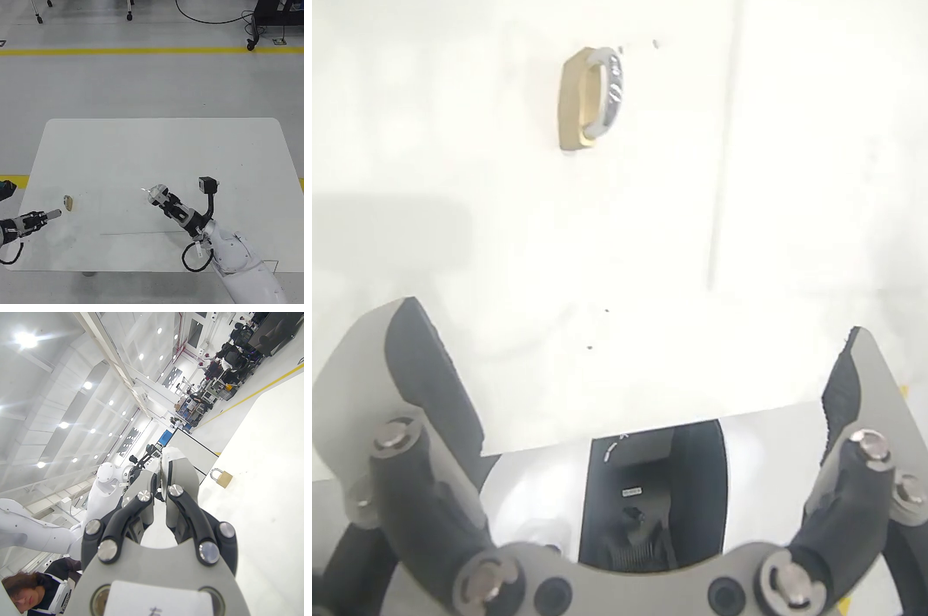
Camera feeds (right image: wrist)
Q: Is it the case that the surface at (517, 406) lies farther from the camera than the surface at (328, 156)? (yes/no)
A: Yes.
Q: How far is the padlock at pixel (592, 100) from where the picture was taken? Tell me briefly.
A: Depth: 0.19 m.
Q: Report the depth value at the surface at (812, 300). Tell me briefly.
A: About 0.35 m.
